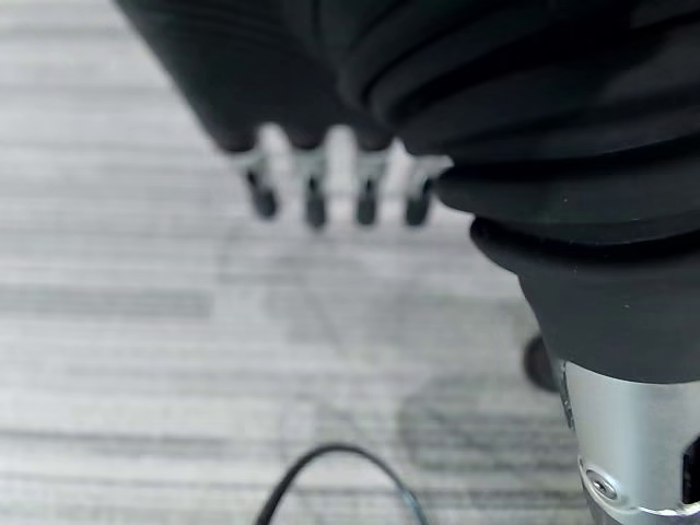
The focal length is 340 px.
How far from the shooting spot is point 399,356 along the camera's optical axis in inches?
14.53

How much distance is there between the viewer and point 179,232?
0.409 m

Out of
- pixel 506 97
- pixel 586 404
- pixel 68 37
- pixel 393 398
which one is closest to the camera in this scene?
pixel 506 97

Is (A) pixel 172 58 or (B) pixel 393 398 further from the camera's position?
(B) pixel 393 398

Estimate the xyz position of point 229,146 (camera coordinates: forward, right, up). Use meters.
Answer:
(0.109, -0.041, 0.043)

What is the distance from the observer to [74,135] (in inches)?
17.28

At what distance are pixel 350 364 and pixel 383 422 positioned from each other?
2.64 inches

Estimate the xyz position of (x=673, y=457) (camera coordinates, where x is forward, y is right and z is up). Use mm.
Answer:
(118, 109, -61)

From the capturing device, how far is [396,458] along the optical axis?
1.129 feet

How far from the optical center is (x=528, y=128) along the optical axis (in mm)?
65

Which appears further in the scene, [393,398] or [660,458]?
[393,398]

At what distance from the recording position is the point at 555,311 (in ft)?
0.315

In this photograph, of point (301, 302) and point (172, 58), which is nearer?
point (172, 58)

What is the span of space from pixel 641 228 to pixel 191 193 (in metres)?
0.448

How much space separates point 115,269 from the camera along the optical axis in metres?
0.397

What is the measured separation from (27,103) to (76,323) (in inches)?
12.45

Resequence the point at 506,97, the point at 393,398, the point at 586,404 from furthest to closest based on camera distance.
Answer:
1. the point at 393,398
2. the point at 586,404
3. the point at 506,97

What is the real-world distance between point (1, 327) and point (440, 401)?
19.30 inches

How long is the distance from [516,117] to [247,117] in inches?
2.78

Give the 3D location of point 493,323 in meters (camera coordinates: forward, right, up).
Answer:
(0.376, 0.149, -0.045)

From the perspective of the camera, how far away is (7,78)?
1.495 ft

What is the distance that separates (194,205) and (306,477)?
0.333m

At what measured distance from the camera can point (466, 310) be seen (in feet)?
1.248
